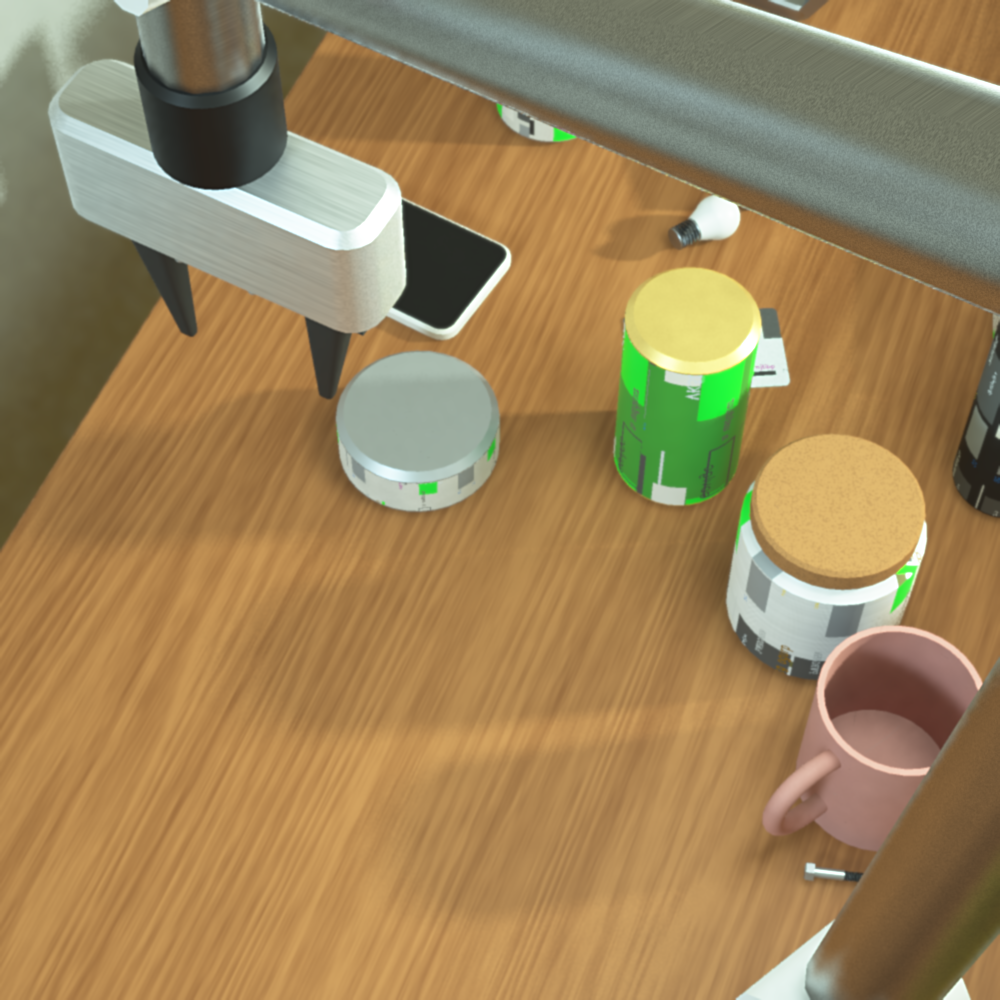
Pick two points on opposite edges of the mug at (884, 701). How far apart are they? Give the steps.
True size ≈ 10.5 cm
Opposite edges: (810, 822), (928, 632)
Apparent size = √((928 − 810)² + (822 − 632)²) = 224 px
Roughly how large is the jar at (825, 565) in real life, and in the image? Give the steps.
True size ≈ 12.3 cm
Opposite edges: (803, 678), (851, 436)
Apparent size = √((851 − 803)² + (678 − 436)²) = 247 px
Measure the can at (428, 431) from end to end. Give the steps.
True size ≈ 8.3 cm
Opposite edges: (337, 431), (498, 431)
Apparent size = 498 − 337 = 161 px
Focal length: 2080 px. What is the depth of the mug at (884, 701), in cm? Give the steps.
Depth = focal length × true size ÷ apparent size = 2080 × 10.5 ÷ 224 = 97.5 cm
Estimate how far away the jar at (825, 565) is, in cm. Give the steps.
Depth = focal length × true size ÷ apparent size = 2080 × 12.3 ÷ 247 = 103.6 cm
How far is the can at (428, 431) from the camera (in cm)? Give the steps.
Depth = focal length × true size ÷ apparent size = 2080 × 8.3 ÷ 161 = 107.2 cm
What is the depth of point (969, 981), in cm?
94.6
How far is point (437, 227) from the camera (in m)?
1.185
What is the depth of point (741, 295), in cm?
101.1
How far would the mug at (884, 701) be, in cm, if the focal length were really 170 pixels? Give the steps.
Depth = focal length × true size ÷ apparent size = 170 × 10.5 ÷ 224 = 8.0 cm
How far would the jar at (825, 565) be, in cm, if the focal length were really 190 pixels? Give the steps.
Depth = focal length × true size ÷ apparent size = 190 × 12.3 ÷ 247 = 9.5 cm
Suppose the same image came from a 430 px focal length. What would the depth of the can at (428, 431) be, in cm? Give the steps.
Depth = focal length × true size ÷ apparent size = 430 × 8.3 ÷ 161 = 22.2 cm
